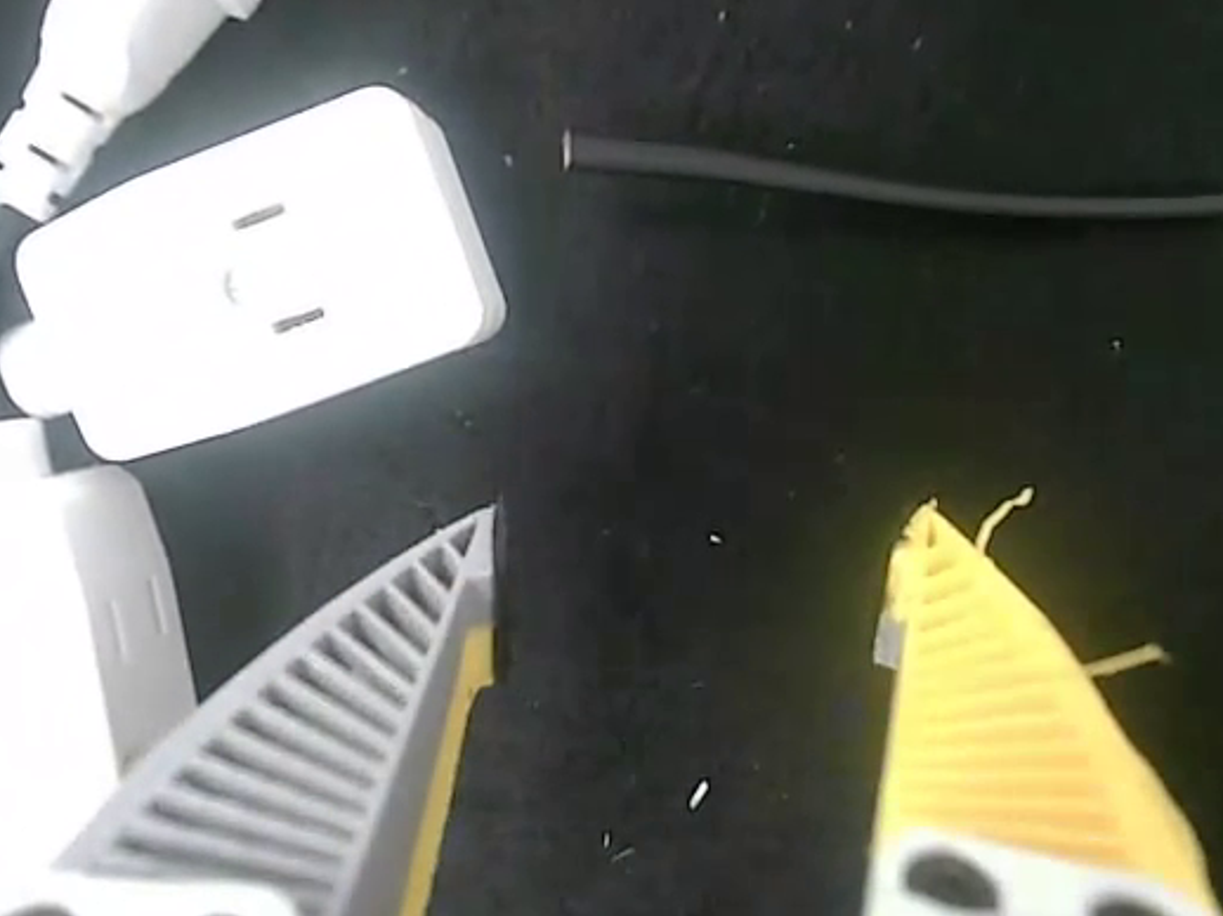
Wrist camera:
### Teleop here, how wide is the white outlet socket so I can set the jaws?
About 3.0 cm

### Measure the white outlet socket for me, longest side.
About 5.6 cm

### Could you estimate how far the white outlet socket is from the camera?
About 12.0 cm

